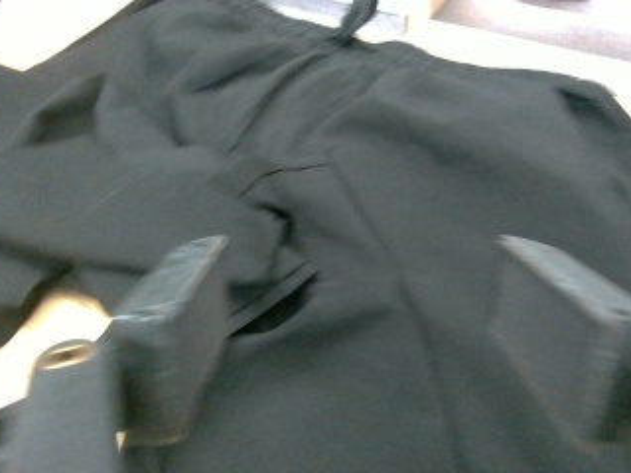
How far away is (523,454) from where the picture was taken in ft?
0.566

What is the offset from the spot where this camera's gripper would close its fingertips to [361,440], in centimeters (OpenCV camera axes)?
(0.9, 8.1, 7.1)

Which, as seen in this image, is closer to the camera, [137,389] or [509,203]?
[137,389]

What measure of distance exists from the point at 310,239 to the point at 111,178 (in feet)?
0.461

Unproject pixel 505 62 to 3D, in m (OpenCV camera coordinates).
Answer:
(0.150, -0.137, 0.332)

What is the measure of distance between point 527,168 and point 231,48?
24.0cm

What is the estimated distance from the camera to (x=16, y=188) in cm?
28.4

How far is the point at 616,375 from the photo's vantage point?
6.5 centimetres

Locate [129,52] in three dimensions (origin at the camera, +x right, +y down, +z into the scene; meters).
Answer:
(-0.162, -0.160, 0.374)

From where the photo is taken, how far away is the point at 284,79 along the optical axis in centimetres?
32.2

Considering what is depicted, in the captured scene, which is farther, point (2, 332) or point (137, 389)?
point (2, 332)

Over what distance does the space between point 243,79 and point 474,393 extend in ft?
0.894

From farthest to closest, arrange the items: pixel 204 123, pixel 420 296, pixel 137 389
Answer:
pixel 204 123 → pixel 420 296 → pixel 137 389

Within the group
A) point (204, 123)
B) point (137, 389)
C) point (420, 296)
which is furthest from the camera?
point (204, 123)

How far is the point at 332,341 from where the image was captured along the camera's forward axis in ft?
0.686

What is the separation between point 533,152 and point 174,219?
0.218m

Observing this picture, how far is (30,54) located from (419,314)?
1.402 ft

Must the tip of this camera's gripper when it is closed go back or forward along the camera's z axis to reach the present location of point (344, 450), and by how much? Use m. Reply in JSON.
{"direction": "forward", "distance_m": 0.069}

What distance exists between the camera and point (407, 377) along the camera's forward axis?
0.642 feet

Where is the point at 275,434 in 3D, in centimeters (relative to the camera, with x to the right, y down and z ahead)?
(-1.8, 8.7, 18.8)

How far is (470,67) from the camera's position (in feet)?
1.012

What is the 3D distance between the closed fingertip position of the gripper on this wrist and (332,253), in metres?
0.128

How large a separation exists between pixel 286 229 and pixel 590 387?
0.640ft

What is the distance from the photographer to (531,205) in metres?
0.241

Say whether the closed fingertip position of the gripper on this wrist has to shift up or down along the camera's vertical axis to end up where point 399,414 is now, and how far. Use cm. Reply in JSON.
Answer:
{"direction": "down", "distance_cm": 7.2}

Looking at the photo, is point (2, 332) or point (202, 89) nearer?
point (2, 332)

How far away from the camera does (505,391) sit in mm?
186
